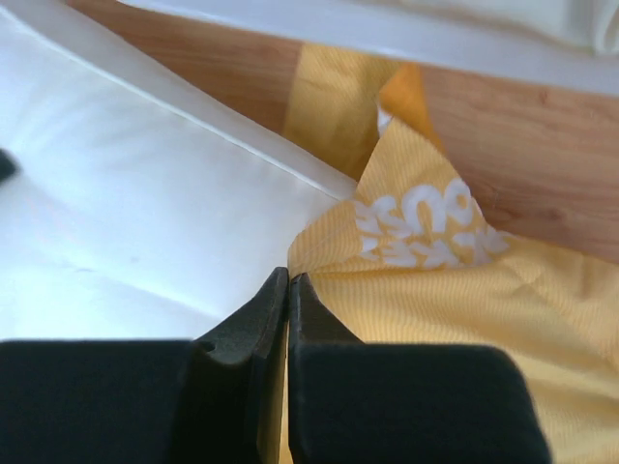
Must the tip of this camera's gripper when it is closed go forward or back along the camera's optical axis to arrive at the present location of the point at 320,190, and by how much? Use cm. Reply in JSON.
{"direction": "forward", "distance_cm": 3.9}

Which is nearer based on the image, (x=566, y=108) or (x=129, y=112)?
(x=129, y=112)

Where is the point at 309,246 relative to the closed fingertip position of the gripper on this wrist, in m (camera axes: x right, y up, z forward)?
(0.008, 0.011, 0.029)

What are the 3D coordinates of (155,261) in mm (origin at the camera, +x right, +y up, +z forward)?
(-74, -16, 183)

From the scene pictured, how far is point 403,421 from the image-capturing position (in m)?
0.029

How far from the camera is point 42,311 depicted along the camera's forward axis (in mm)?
190

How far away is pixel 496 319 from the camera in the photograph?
23.6 centimetres

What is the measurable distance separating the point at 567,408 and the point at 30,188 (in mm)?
357

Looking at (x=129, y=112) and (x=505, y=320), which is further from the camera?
(x=505, y=320)

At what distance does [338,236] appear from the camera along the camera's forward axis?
0.188 meters

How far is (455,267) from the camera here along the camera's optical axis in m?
0.230

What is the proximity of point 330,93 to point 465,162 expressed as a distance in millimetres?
101

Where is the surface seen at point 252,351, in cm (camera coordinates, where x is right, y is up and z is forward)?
(-1.0, -2.3, 7.1)

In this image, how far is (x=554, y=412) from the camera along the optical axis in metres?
0.262

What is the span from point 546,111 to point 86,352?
280mm

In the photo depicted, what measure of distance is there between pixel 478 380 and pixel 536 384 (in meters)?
0.285

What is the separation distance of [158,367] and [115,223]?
0.164 m

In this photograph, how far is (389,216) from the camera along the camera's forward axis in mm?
208

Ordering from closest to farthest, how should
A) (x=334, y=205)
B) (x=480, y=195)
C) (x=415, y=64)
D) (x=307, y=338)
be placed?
1. (x=307, y=338)
2. (x=334, y=205)
3. (x=415, y=64)
4. (x=480, y=195)

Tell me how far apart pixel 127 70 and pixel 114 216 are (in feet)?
0.216

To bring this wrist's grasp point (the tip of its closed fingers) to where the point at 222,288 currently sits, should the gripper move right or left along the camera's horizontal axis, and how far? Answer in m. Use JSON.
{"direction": "left", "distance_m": 0.036}

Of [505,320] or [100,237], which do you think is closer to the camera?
[100,237]

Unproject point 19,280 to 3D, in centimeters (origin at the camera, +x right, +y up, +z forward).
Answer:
(-14.3, -2.6, 18.5)

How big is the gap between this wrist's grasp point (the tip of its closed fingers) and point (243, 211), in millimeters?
50

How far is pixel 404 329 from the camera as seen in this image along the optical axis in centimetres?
20.7

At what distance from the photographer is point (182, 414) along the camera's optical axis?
3.2 centimetres

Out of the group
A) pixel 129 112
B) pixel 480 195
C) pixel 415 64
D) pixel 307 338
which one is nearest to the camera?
pixel 307 338
